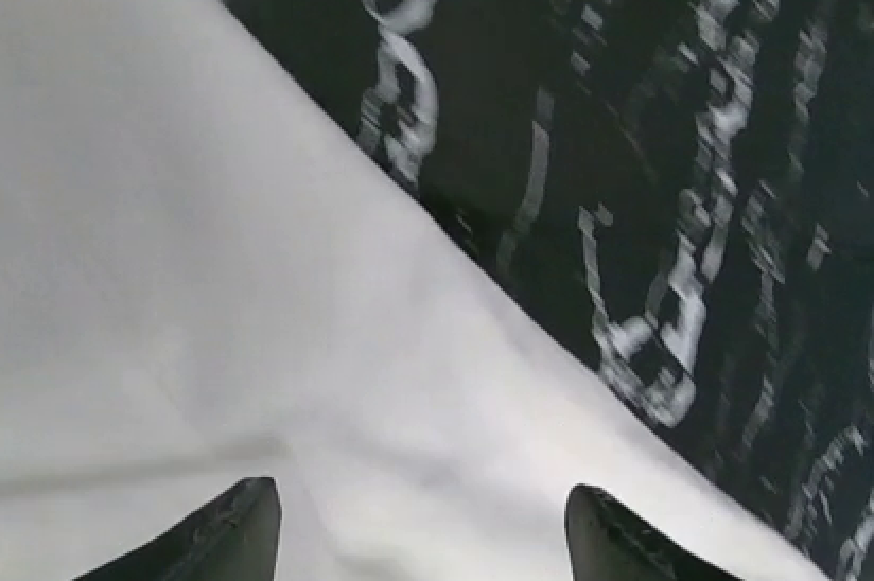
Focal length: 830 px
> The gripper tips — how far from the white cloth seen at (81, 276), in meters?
0.090 meters
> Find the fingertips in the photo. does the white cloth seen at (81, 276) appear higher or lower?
higher
